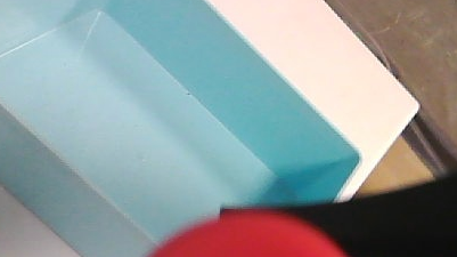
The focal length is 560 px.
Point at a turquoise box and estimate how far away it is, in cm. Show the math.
Pixel: (96, 86)
Opposite edges: (26, 206), (218, 13)
Span in pixels = sqrt((218 - 26)^2 + (206 - 13)^2) = 272 px
Physical span ≈ 25.2 cm
Distance = focal length * physical span / span in pixels = 560 * 25.2 / 272 = 51.9 cm
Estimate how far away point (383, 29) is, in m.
1.01
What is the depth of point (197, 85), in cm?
61.0
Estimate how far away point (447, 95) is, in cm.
104.6
